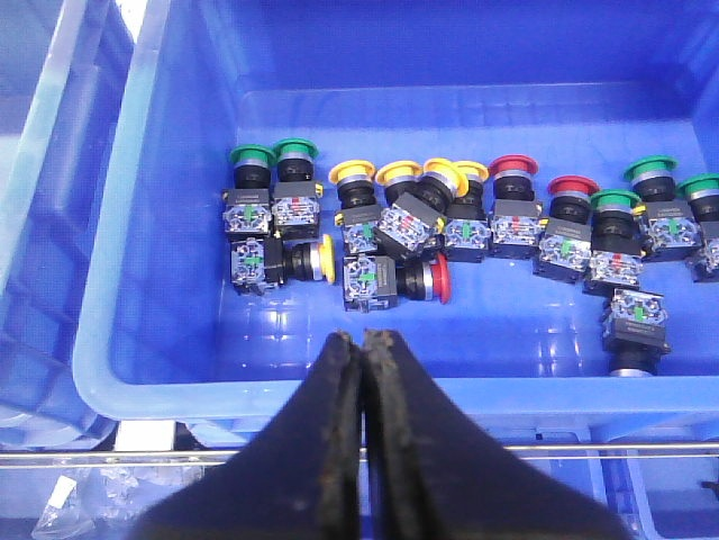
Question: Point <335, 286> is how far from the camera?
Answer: Its depth is about 42.0cm.

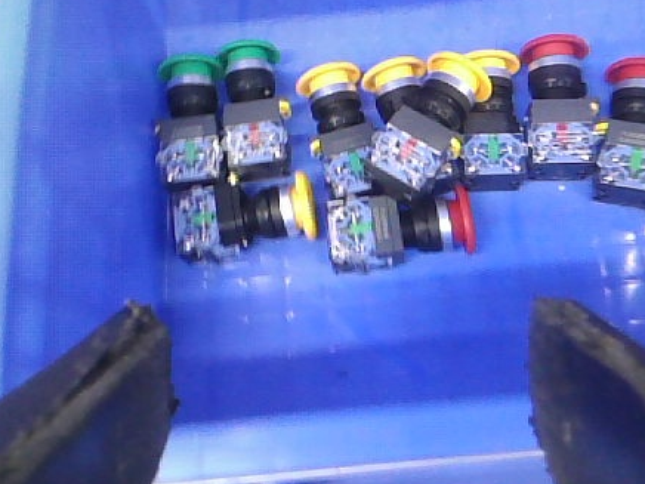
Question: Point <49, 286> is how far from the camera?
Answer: Its depth is about 28.0cm.

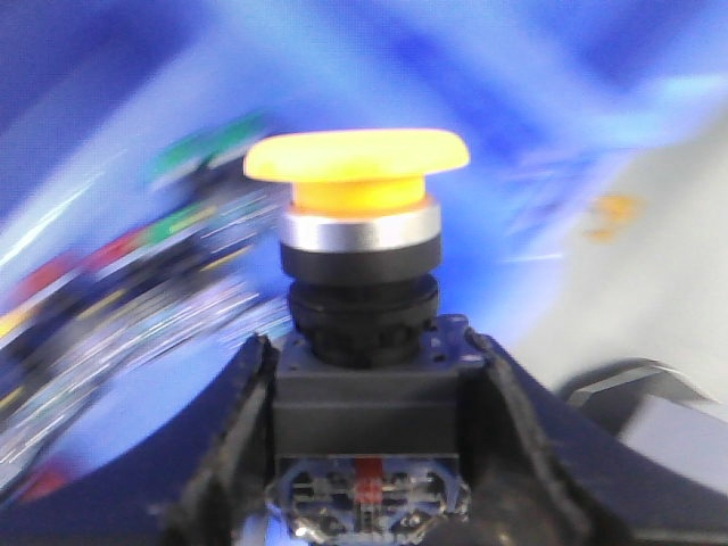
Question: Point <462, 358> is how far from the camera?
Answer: Its depth is about 10.2cm.

